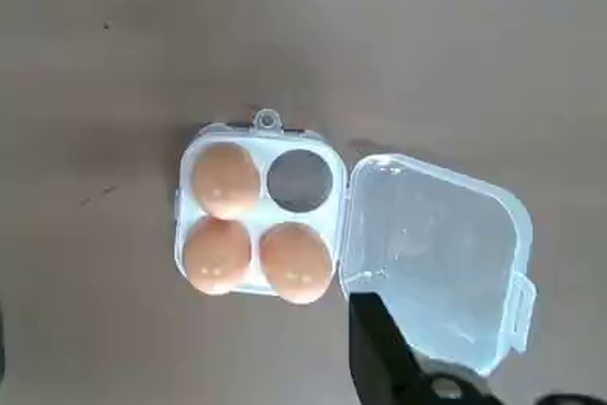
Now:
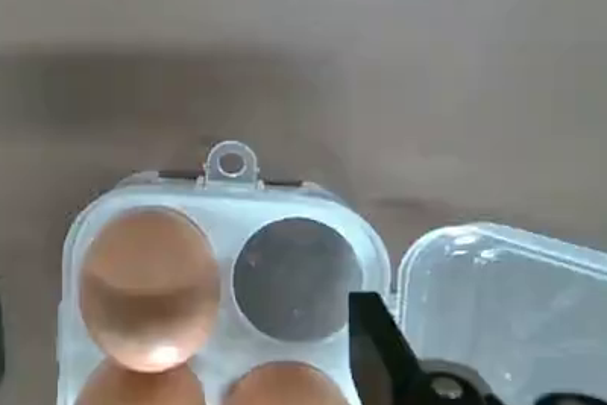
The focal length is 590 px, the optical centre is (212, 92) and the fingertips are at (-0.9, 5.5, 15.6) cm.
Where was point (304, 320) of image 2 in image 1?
[303, 202]
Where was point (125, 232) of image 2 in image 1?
[212, 155]
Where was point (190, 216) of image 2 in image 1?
[245, 147]
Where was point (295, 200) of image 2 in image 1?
[299, 140]
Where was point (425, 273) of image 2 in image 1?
[364, 179]
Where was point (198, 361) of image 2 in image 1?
[247, 219]
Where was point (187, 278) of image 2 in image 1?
[243, 178]
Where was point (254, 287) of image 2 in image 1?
[277, 184]
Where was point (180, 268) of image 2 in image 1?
[240, 173]
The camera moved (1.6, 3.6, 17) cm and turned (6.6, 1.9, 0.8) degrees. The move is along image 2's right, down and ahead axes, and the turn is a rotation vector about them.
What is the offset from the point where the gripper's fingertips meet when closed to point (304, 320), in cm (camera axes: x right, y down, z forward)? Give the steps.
In image 1: (303, 202)
Lens distortion: small
With the camera's turn undone = (303, 202) rotated by (-6.6, -1.9, -0.8) degrees = (287, 272)
Shift in y = 272 - 320 = -48 px
Pixels from centre = 272 - 92 = 180 px
Depth = (focal length * move down - pixels from centre * move ahead) / shift = (590 * 3.6 - 180 * 17) / (-48) = (2124 - 3060) / (-48) = -936 / (-48) = 19.5 cm
Right of the camera = (x - centre x) * depth / focal length = (304 - 212) * 19.5 / 590 = 3.0 cm
Down from the camera = (y - centre y) * depth / focal length = (320 - 92) * 19.5 / 590 = 7.5 cm
From the fingertips = (right, down, depth) - fingertips = (3.0, 7.5, 19.5) - (-0.9, 5.5, 15.6) = (3.9, 2.0, 3.9) cm
If I closed now, would that point be between the fingertips? no
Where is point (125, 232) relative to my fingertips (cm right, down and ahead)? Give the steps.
In image 1: (212, 155)
Lens distortion: small
With the camera's turn undone = (212, 155) rotated by (-6.6, -1.9, -0.8) degrees = (194, 225)
Shift in x = 194 - 125 = 69 px
Pixels from centre = 194 - 212 = -18 px
Depth = (focal length * move right - pixels from centre * move ahead) / shift = (590 * 1.6 - (-18) * 17) / 69 = (944 - (-306)) / 69 = 1250 / 69 = 18.1 cm
Right of the camera = (x - centre x) * depth / focal length = (125 - 212) * 18.1 / 590 = -2.7 cm
Down from the camera = (y - centre y) * depth / focal length = (232 - 92) * 18.1 / 590 = 4.3 cm
From the fingertips = (right, down, depth) - fingertips = (-2.7, 4.3, 18.1) - (-0.9, 5.5, 15.6) = (-1.8, -1.2, 2.5) cm
If I closed now, would that point be between the fingertips? no
